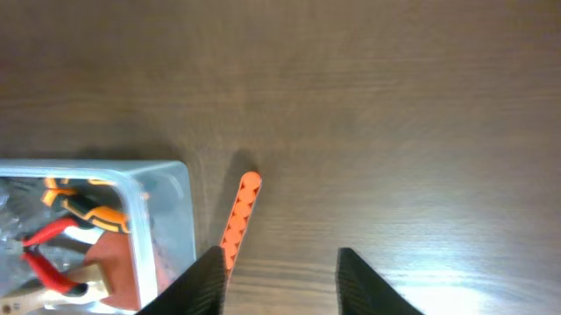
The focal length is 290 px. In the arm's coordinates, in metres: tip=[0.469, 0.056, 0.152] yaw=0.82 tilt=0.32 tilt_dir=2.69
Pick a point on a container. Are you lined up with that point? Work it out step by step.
Container: at (162, 180)
Where the gripper would land: (296, 173)
Offset right in the picture ≈ -0.121 m
Offset up in the picture ≈ -0.009 m
Picture right, in the arm's axes = (cos(yaw), sin(yaw)) = (cos(0.82), sin(0.82)) = (0.682, 0.731)
Picture up, in the arm's axes = (-sin(yaw), cos(yaw)) = (-0.731, 0.682)
Move = offset right · picture right + offset up · picture up = -0.121 · (0.682, 0.731) + (-0.009) · (-0.731, 0.682) = (-0.076, -0.095) m
New position = tip + move = (0.469, 0.056) + (-0.076, -0.095) = (0.393, -0.039) m
Length of the move = √((-0.076)² + (-0.095)²) = 0.122 m
Lined up (within 0.02 m)? 0.122 ≥ 0.02, so no
